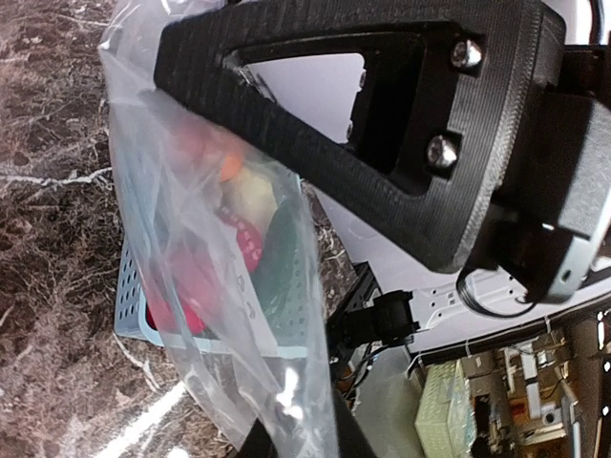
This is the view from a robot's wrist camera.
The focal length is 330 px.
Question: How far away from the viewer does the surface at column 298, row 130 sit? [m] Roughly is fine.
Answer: 0.06 meters.

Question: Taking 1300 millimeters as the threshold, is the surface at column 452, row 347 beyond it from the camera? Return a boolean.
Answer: False

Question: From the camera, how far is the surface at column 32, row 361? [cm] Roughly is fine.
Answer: 19 centimeters.

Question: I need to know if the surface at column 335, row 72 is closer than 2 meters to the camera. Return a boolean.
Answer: True

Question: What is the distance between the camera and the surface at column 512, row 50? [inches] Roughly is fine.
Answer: 2 inches.

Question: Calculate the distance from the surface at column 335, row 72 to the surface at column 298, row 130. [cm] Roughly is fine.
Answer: 66 centimeters.

